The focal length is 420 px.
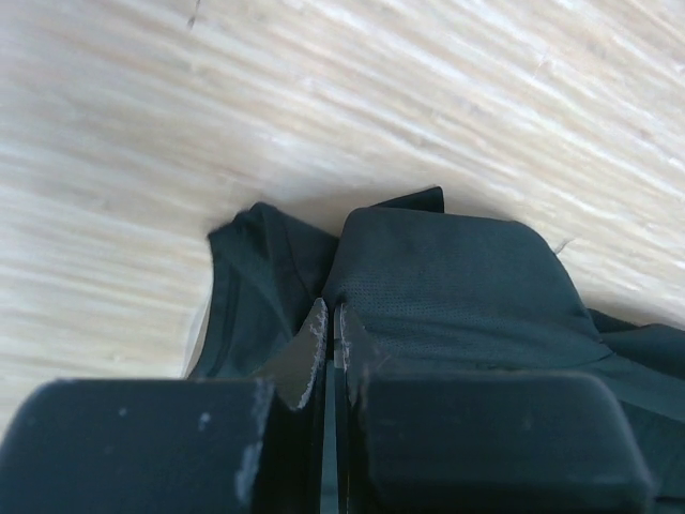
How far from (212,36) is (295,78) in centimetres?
4.1

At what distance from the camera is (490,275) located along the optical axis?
211mm

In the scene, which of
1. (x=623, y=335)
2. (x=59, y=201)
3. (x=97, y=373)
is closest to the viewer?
(x=59, y=201)

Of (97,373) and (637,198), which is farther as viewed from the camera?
(637,198)

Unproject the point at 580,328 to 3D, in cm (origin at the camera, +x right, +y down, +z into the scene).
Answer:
(13.6, 4.0, 24.0)

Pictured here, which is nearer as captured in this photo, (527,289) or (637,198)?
(527,289)

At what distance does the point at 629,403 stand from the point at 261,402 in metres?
0.347

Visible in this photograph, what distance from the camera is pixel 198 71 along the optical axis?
0.615 ft

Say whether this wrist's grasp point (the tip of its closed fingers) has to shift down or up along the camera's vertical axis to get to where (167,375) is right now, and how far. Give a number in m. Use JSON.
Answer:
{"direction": "down", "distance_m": 0.042}

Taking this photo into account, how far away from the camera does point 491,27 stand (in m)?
0.223

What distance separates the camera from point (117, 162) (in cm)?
18.6

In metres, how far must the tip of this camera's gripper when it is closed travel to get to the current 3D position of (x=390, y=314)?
0.042

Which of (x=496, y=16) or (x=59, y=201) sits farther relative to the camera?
(x=496, y=16)

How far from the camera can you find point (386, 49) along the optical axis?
0.688ft

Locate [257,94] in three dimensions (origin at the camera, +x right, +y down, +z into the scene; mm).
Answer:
(-41, -77, 197)

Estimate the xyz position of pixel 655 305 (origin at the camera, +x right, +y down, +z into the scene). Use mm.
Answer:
(236, 35, 314)

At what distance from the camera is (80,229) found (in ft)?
0.618

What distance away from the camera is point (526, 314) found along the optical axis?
219 mm

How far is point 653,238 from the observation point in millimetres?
296

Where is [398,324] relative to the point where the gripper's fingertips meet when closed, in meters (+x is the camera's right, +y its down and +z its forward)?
(0.028, 0.011, 0.038)

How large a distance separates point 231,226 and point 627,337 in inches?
10.14

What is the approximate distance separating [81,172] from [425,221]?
15.9 centimetres

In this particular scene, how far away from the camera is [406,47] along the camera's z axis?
0.212 m

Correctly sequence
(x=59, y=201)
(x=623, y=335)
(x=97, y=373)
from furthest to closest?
(x=623, y=335) → (x=97, y=373) → (x=59, y=201)

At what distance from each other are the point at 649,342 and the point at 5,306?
14.46 inches

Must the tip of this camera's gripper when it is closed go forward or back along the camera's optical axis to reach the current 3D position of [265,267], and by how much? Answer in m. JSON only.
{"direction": "forward", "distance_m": 0.053}

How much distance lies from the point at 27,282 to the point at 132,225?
0.169ft
